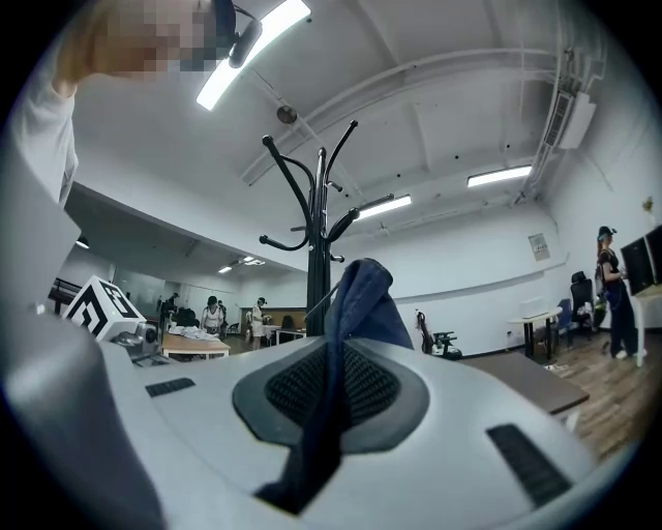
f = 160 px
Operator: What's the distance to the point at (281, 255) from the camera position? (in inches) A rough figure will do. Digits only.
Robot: 122
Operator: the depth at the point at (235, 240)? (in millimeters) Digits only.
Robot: 2246
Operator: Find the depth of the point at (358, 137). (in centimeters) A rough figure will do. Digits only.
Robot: 189
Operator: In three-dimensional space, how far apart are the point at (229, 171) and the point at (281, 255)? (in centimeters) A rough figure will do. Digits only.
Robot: 185
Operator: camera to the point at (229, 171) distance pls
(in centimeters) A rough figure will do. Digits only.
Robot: 218
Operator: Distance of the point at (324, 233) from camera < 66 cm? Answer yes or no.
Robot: Yes
